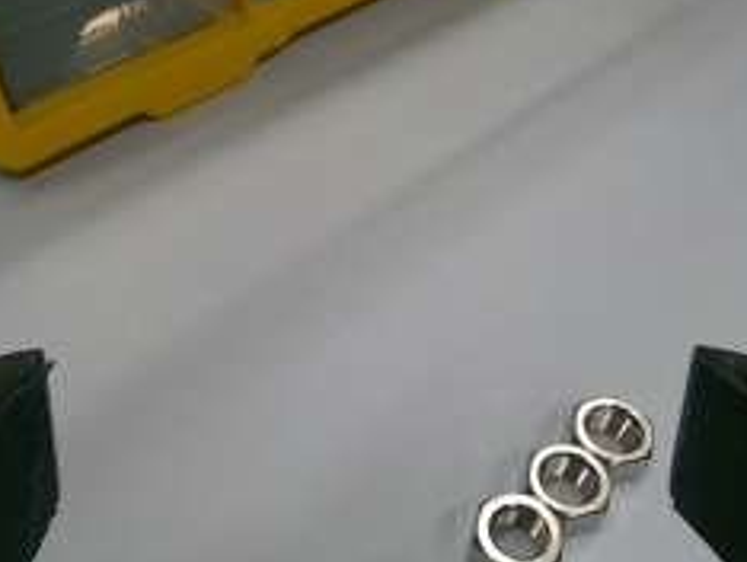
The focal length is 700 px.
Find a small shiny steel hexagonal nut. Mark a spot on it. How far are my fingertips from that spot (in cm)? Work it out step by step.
Where the fingertips would meet: at (347, 384), depth ≈ 11.4 cm
Small shiny steel hexagonal nut: at (518, 538), depth ≈ 18.2 cm
Ahead = object depth - fingertip depth = 18.2 - 11.4 = 6.8 cm
Right of the fingertips ≈ 5.1 cm
Down from the fingertips ≈ 4.5 cm
Straight-line distance = √(ahead² + right² + down²) = √(6.8² + 5.1² + 4.5²) = 9.6 cm
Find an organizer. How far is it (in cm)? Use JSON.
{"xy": [55, 46], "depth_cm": 27.5}
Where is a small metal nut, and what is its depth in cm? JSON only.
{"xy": [566, 474], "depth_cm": 19.1}
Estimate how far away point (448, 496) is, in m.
0.191
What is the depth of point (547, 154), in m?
0.280
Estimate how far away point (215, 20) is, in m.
0.313
